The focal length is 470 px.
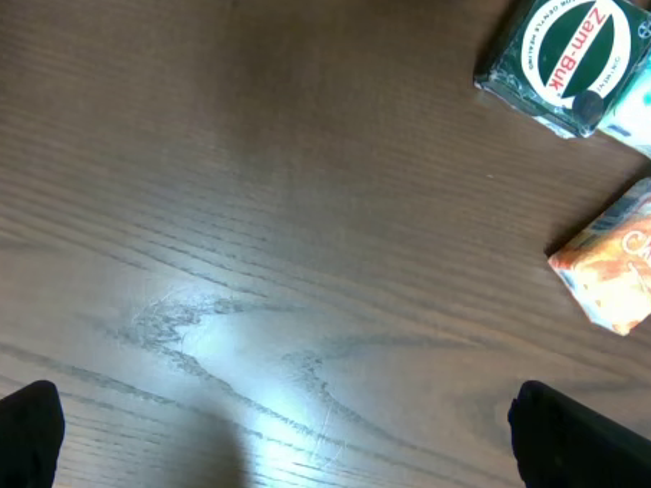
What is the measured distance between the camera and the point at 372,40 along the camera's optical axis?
25.0 centimetres

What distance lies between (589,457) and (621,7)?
0.24m

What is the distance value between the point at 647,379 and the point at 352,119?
0.811 feet

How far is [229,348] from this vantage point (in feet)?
0.88

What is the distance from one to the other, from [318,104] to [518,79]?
0.328 feet

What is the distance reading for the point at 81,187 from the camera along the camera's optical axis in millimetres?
240

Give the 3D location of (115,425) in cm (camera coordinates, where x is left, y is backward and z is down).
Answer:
(12.5, -26.5, 10.8)

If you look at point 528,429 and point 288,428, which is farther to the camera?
point 288,428

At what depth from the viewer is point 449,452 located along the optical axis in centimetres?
30.0

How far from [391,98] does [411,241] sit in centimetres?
8.0

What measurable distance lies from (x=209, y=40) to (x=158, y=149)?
6.3cm

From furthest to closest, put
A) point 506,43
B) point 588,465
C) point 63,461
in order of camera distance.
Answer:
point 63,461, point 506,43, point 588,465

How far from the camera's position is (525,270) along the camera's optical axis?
0.28m

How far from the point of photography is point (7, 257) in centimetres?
24.0

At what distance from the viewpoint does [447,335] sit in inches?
11.24

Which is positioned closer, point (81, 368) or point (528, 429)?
point (528, 429)

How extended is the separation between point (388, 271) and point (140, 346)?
0.15 metres

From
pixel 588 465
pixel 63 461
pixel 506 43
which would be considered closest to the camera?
pixel 588 465

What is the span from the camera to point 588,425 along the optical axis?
3.04 inches

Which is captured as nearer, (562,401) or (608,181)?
(562,401)

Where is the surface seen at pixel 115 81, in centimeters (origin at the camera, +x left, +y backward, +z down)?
(11.0, -23.4, -8.5)

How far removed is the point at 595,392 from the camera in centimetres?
30.7

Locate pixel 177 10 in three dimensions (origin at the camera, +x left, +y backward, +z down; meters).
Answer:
(0.076, -0.233, -0.120)
